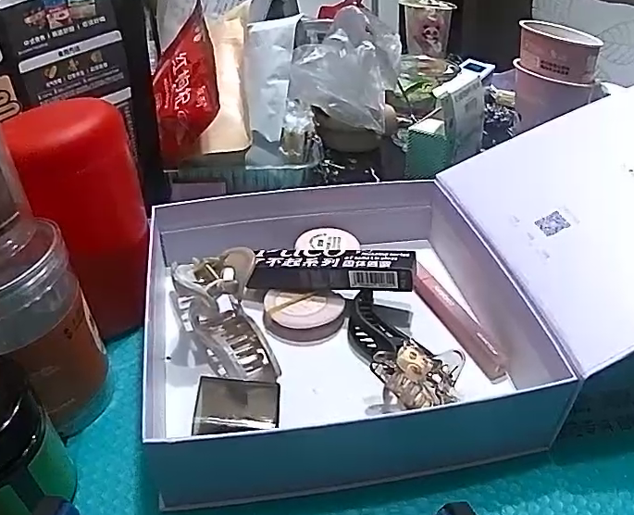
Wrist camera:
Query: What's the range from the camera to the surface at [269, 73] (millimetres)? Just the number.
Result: 515
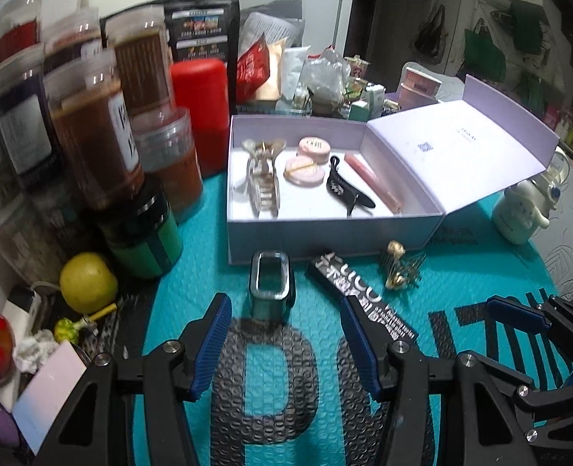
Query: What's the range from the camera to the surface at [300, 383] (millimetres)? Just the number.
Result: 161
